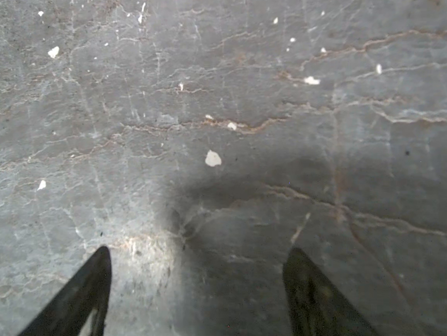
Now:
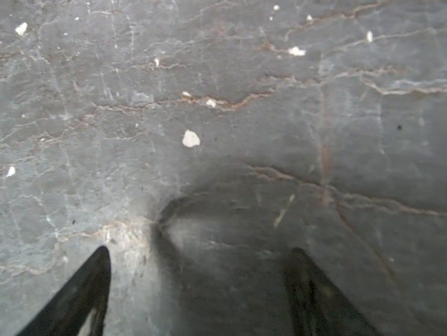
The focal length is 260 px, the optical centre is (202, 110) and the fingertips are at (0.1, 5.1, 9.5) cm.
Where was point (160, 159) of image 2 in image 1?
[184, 177]
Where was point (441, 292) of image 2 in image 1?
out of view
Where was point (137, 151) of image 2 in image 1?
[162, 168]
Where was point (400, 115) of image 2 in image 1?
[407, 141]
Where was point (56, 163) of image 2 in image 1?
[85, 178]
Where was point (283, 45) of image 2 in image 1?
[299, 74]
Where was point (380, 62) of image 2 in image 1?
[389, 93]
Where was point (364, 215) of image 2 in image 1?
[375, 234]
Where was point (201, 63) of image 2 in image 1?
[222, 89]
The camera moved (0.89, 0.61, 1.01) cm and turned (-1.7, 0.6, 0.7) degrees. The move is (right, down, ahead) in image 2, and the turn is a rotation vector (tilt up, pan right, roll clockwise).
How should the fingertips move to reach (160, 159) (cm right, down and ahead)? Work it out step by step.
In image 1: (184, 177)
Lens distortion: small
With the camera's turn undone = (184, 177) rotated by (1.7, -0.6, -0.7) degrees = (182, 169)
Shift in x = 182 - 160 = 22 px
Pixels from centre = 182 - 202 = -20 px
Depth = (focal length · move right - pixels from centre · move ahead) / shift = (260 · 0.89 - (-20) · 1.01) / 22 = (231.4 - (-20.2)) / 22 = 251.6 / 22 = 11.4 cm
Right of the camera ≈ -1.8 cm
Down from the camera ≈ 2.0 cm
Offset = (right, down, depth) - fingertips = (-1.8, 2.0, 11.4) - (0.1, 5.1, 9.5) = (-1.9, -3.1, 1.9) cm
If I closed now, would that point be between the fingertips? no
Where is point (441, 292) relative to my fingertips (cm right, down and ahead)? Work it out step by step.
In image 1: out of view, so can't triangulate
Estimated depth ≈ 8.6 cm
Right of the camera ≈ 8.0 cm
Down from the camera ≈ 5.6 cm
Offset = (right, down, depth) - fingertips = (8.0, 5.6, 8.6) - (0.1, 5.1, 9.5) = (7.9, 0.5, -0.9) cm
If I closed now, would that point be between the fingertips? no
